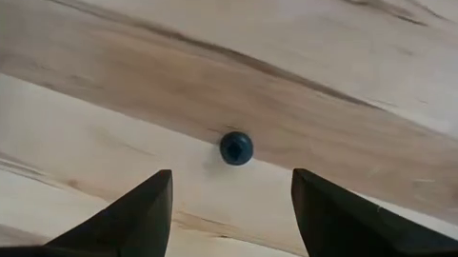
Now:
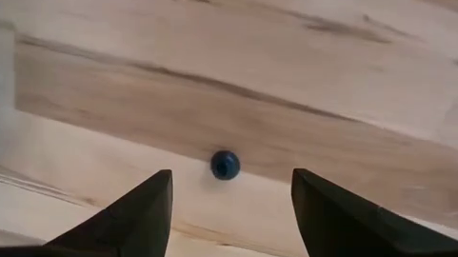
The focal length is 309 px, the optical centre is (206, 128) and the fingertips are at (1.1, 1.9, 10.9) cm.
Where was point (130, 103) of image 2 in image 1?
[134, 71]
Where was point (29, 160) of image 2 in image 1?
[0, 132]
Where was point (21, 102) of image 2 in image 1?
out of view
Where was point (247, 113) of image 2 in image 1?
[264, 92]
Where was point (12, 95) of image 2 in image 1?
out of view
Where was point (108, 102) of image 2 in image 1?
[106, 68]
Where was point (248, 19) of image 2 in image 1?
out of view
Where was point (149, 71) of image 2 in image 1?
[162, 36]
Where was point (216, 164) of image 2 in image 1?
[227, 147]
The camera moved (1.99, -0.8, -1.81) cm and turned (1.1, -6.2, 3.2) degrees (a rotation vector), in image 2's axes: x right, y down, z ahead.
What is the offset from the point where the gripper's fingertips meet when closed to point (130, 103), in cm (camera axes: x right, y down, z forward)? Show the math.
Same point in image 1: (134, 71)
Lens distortion: small
With the camera's turn undone = (134, 71) rotated by (-1.1, 6.2, -3.2) degrees = (166, 81)
Shift in x = 166 − 130 = 36 px
Pixels from centre = 166 − 206 = -40 px
Depth = (focal length × move right − pixels from centre × move ahead) / shift = (309 × 1.99 − (-40) × (-1.81)) / 36 = (614.91 − 72.4) / 36 = 542.51 / 36 = 15.1 cm
Right of the camera = (x − centre x) × depth / focal length = (130 − 206) × 15.1 / 309 = -3.7 cm
Down from the camera = (y − centre y) × depth / focal length = (103 − 128) × 15.1 / 309 = -1.2 cm
Offset = (right, down, depth) − fingertips = (-3.7, -1.2, 15.1) − (1.1, 1.9, 10.9) = (-4.8, -3.1, 4.2) cm
Would the fingertips close on that exact spot? no
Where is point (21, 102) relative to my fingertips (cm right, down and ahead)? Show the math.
Same point in image 1: out of view, so can't triangulate
Estimated depth ≈ 15.5 cm
Right of the camera = (x − centre x) × depth / focal length = (21 − 206) × 15.5 / 309 = -9.3 cm
Down from the camera = (y − centre y) × depth / focal length = (102 − 128) × 15.5 / 309 = -1.3 cm
Offset = (right, down, depth) − fingertips = (-9.3, -1.3, 15.5) − (1.1, 1.9, 10.9) = (-10.4, -3.2, 4.6) cm
Would the fingertips close on that exact spot? no
